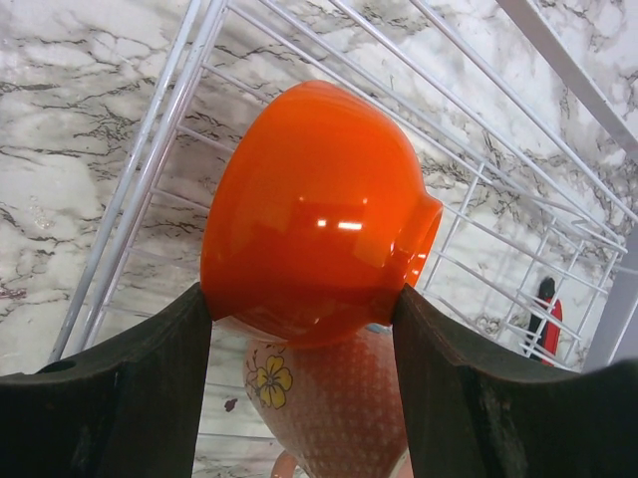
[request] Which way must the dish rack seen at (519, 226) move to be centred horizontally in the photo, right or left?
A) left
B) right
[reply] A
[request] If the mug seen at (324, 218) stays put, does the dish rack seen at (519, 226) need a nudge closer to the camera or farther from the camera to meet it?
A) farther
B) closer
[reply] B
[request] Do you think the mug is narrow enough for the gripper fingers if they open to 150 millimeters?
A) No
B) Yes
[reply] B
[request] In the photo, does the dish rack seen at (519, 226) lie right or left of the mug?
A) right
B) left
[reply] A
